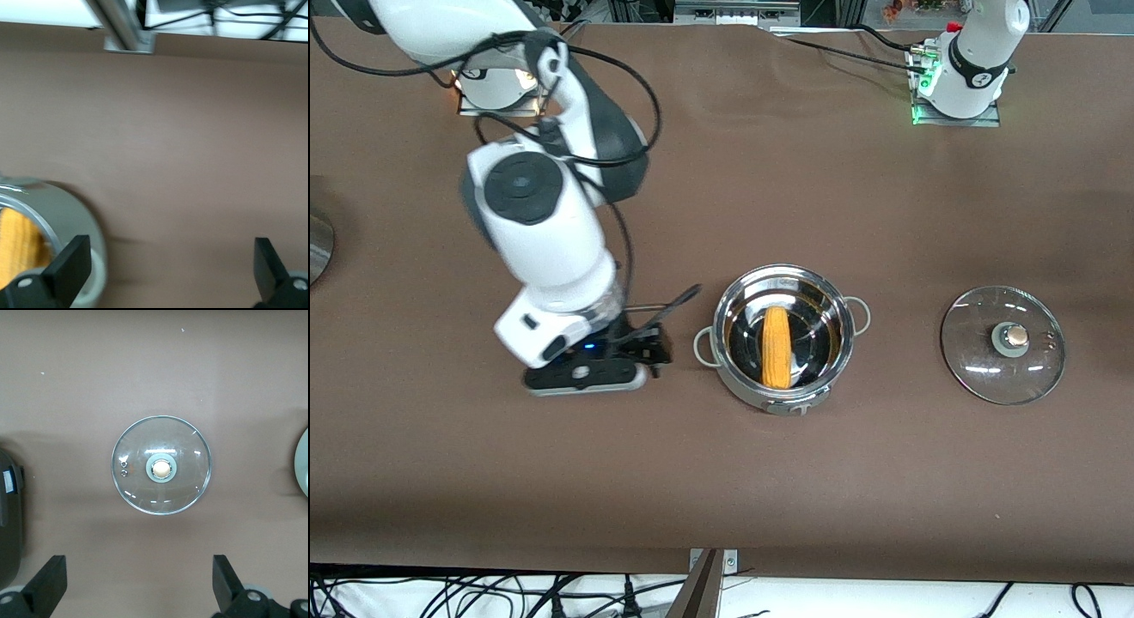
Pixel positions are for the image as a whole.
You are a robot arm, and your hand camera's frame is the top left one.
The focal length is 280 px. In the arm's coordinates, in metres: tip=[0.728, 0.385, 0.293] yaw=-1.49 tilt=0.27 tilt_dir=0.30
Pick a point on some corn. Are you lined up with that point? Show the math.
Corn: at (14, 244)
Where the gripper would land: (196, 204)
Offset right in the image ≈ -0.214 m
Offset up in the image ≈ -0.037 m
Image right, in the arm's axes = (cos(yaw), sin(yaw)) = (cos(-1.49), sin(-1.49)) = (0.081, -0.997)
Image up, in the arm's axes = (-sin(yaw), cos(yaw)) = (0.997, 0.081)
Move = offset right · image right + offset up · image up = -0.214 · (0.081, -0.997) + (-0.037) · (0.997, 0.081) = (-0.054, 0.210) m
Target = tip + move = (0.728, 0.385) + (-0.054, 0.210) = (0.674, 0.595) m
Distance to move = √((-0.054)² + 0.210²) = 0.217 m
Lined up (within 0.02 m)? 0.217 ≥ 0.02, so no
